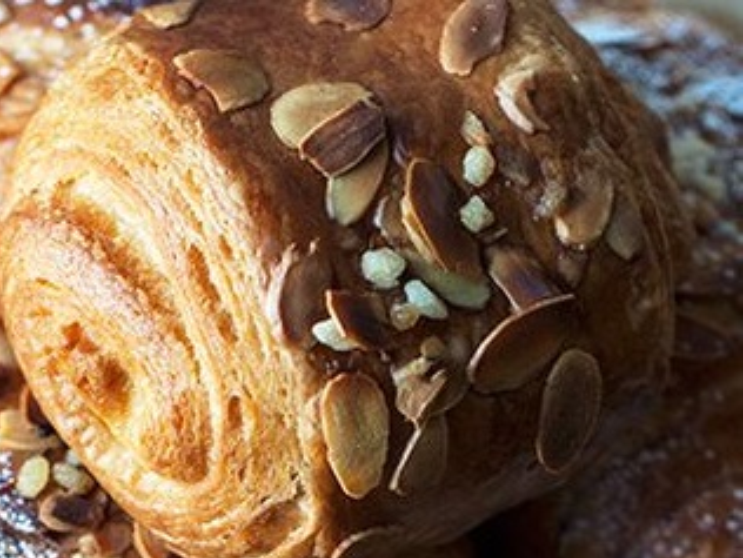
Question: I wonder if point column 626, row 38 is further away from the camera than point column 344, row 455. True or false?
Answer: True.

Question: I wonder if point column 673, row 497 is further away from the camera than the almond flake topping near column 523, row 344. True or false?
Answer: True.

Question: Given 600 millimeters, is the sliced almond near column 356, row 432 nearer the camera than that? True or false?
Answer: True.

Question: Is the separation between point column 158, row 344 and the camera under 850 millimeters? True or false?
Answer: True.

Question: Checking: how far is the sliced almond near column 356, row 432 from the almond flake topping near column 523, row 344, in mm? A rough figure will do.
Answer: Approximately 25 millimeters.

